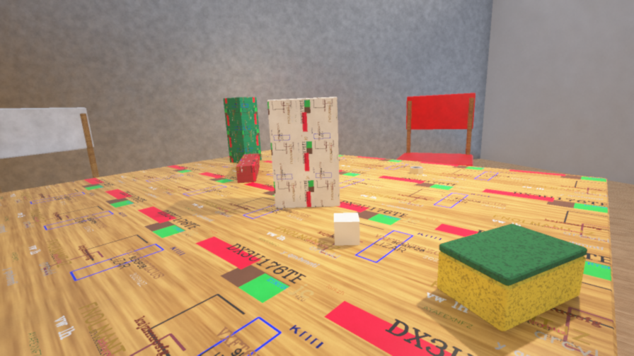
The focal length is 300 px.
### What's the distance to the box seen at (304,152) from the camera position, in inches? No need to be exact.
18

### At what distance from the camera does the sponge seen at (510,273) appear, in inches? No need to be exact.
8

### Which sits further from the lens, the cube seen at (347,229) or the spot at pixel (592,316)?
cube seen at (347,229)

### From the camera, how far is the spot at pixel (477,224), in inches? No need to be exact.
15

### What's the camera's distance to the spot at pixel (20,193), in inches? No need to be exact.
25

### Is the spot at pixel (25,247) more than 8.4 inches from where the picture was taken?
yes

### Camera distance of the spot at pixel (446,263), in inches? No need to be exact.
9

